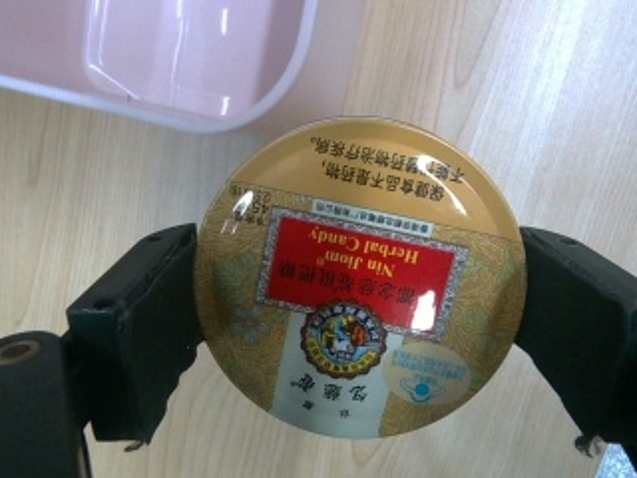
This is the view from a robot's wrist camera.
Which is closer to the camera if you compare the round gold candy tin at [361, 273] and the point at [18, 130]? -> the round gold candy tin at [361, 273]
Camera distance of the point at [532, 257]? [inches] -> about 3.5 inches
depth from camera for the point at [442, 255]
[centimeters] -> about 8.5 centimeters
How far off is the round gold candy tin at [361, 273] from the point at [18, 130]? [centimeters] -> about 25.6 centimeters
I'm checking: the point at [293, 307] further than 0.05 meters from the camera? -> yes
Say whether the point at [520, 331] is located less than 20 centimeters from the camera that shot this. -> yes
